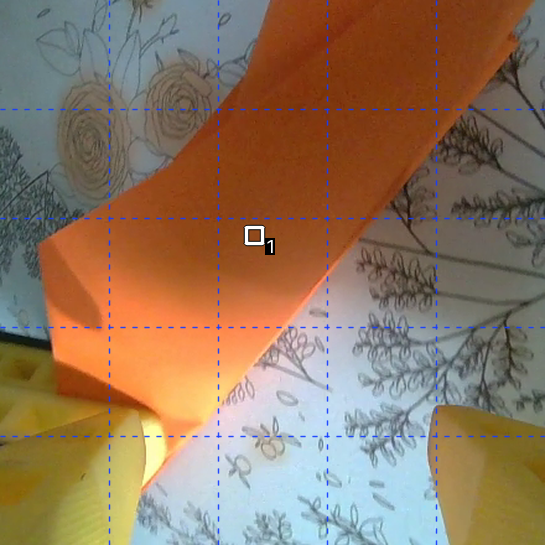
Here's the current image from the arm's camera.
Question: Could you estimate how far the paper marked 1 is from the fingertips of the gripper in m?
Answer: ~0.040 metres

